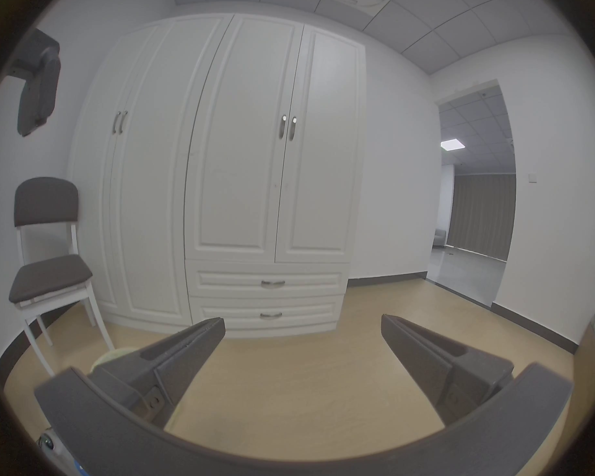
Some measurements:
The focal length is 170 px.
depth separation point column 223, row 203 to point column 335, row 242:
16.8cm
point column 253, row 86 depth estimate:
56.8cm
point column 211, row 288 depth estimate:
70.0cm
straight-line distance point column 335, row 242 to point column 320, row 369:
61.4cm
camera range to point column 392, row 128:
135.2cm
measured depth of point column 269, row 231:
72.4cm
